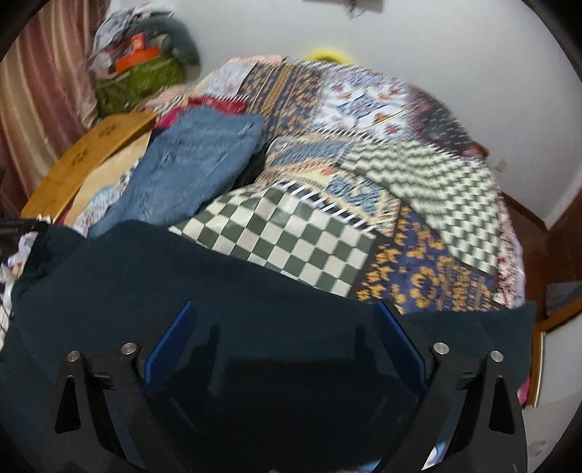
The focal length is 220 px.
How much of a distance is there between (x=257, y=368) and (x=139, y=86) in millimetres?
1505

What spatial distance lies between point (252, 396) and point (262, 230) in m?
0.133

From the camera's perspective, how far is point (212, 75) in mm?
483

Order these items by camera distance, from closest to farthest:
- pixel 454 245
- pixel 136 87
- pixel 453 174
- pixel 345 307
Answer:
pixel 345 307 < pixel 454 245 < pixel 453 174 < pixel 136 87

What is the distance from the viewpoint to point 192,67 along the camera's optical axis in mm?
1141

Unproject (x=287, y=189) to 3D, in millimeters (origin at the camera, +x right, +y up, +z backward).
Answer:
(3, 48, -205)

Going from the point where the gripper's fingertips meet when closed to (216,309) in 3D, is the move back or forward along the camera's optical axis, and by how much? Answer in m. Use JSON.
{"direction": "forward", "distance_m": 0.021}

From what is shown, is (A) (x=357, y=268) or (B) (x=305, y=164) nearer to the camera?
(A) (x=357, y=268)

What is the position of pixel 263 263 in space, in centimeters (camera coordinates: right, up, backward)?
(-1.8, -1.9, -19.6)

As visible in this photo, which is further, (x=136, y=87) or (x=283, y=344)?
(x=136, y=87)

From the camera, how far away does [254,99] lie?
17.17 inches

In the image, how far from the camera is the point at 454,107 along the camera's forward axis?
835mm

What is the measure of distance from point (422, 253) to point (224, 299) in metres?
0.198

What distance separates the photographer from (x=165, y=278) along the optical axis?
0.154 metres

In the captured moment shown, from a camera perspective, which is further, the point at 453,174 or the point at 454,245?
the point at 453,174

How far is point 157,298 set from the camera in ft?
0.471

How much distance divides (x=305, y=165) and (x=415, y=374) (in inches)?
8.76

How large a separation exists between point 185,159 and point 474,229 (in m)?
0.450

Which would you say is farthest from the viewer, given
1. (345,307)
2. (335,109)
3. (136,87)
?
(136,87)

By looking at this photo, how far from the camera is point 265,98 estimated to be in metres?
0.436

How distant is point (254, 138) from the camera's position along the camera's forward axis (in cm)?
31.7

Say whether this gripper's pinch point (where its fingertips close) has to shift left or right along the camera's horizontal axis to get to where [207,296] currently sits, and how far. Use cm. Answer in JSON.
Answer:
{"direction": "left", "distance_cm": 5.7}

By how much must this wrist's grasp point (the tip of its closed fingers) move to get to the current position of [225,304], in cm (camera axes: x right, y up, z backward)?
(-4.3, -0.9, -2.4)

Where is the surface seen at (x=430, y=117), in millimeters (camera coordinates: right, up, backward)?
(296, 251, -333)

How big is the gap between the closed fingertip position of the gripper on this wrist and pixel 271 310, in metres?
0.030

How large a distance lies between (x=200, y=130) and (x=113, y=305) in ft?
1.073

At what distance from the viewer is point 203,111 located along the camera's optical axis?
0.369 m
